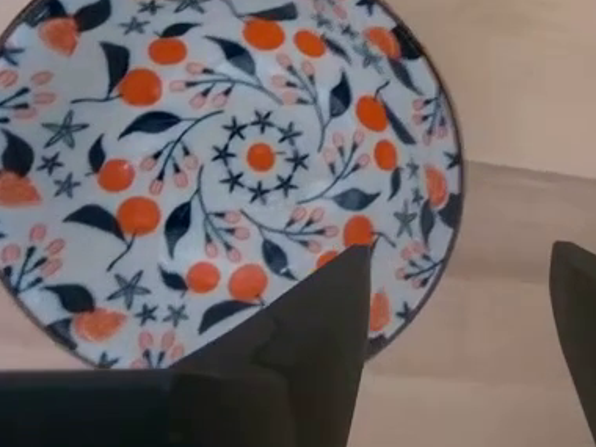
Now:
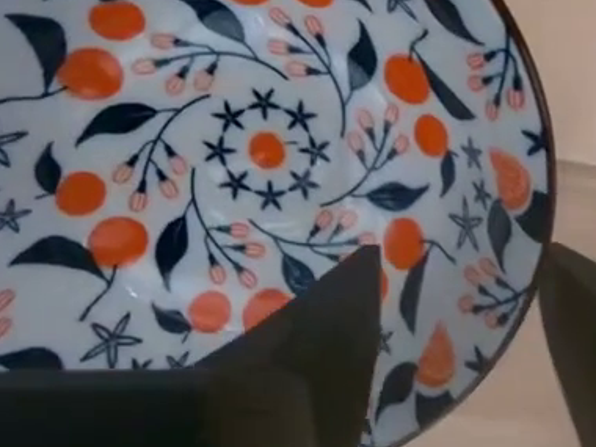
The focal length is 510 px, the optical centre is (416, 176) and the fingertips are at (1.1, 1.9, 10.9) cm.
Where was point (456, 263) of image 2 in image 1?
[396, 246]
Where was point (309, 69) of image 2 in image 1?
[300, 99]
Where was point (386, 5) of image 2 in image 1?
[362, 62]
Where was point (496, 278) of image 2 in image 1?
[422, 254]
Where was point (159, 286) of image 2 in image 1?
[165, 253]
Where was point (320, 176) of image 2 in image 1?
[299, 180]
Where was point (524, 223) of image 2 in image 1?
[443, 215]
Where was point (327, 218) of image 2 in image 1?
[301, 213]
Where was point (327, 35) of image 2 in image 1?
[316, 76]
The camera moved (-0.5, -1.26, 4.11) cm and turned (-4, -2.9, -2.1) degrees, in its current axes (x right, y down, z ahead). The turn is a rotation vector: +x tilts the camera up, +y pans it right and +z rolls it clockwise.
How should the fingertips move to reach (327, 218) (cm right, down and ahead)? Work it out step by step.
In image 1: (301, 213)
Lens distortion: small
Corrected for the turn = (301, 213) rotated by (4, 2.9, 2.1) degrees = (327, 173)
Disparity in y = 173 - 218 = -45 px
Pixels from centre = 173 - 176 = -3 px
Depth = (focal length * move down - pixels from centre * move ahead) / disparity = (510 * (-1.26) - (-3) * 4.11) / (-45) = (-642.6 - (-12.33)) / (-45) = -630.27 / (-45) = 14.0 cm
Right of the camera = (x - centre x) * depth / focal length = (327 - 416) * 14.0 / 510 = -2.4 cm
Down from the camera = (y - centre y) * depth / focal length = (218 - 176) * 14.0 / 510 = 1.2 cm
From the fingertips = (right, down, depth) - fingertips = (-2.4, 1.2, 14.0) - (1.1, 1.9, 10.9) = (-3.5, -0.7, 3.1) cm
Between the fingers? no
